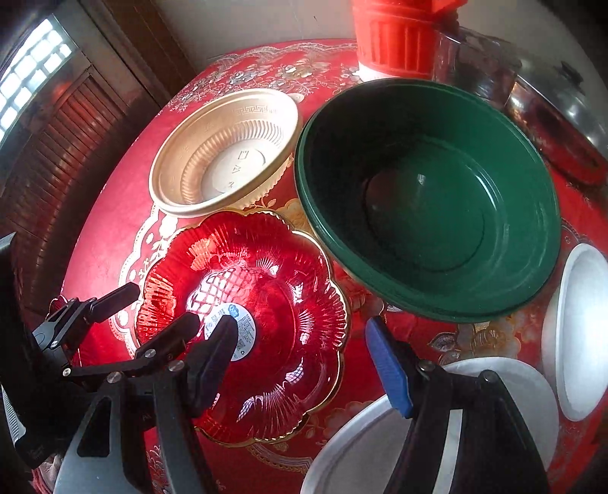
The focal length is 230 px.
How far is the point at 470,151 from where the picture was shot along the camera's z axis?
14.5 cm

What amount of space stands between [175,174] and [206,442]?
246 millimetres

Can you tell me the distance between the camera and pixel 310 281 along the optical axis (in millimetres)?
146

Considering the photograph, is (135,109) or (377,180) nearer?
(377,180)

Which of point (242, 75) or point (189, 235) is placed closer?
point (189, 235)

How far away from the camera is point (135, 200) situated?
0.820ft

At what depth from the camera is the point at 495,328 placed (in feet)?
0.385

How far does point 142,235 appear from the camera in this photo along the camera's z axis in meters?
0.221

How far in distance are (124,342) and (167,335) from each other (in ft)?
0.425

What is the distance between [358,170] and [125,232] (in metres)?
0.275

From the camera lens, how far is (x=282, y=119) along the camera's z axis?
0.179m

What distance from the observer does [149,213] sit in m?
0.230

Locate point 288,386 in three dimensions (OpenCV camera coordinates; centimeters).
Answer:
(-0.9, 8.3, 13.4)

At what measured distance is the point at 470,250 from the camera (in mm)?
140

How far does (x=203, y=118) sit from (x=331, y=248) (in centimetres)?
20.7

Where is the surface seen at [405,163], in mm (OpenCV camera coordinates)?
(88, -79, 173)

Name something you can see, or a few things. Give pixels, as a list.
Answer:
- glass lid (559, 102)

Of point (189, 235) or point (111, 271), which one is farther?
point (111, 271)
